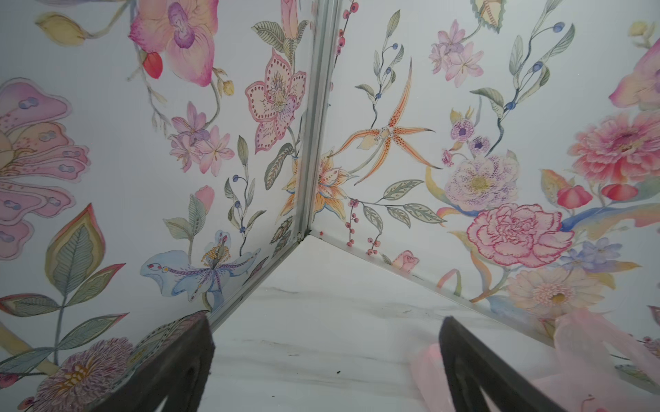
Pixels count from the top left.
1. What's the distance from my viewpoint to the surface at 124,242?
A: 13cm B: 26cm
B
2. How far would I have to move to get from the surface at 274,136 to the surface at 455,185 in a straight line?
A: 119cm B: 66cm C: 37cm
C
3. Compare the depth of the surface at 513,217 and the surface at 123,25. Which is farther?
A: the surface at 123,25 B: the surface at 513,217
B
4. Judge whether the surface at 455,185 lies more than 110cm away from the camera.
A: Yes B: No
B
